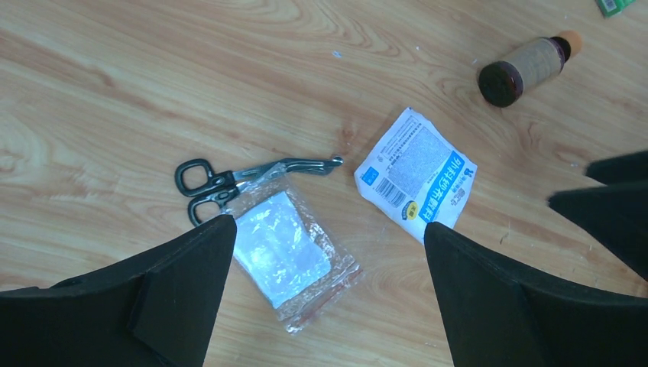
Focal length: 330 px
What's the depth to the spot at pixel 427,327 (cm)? 33.6 centimeters
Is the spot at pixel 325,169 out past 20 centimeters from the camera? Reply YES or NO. YES
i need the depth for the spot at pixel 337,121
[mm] 312 millimeters
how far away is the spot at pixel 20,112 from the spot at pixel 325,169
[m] 0.252 meters
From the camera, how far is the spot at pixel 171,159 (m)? 0.284 meters
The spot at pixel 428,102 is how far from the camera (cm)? 33.0 centimeters
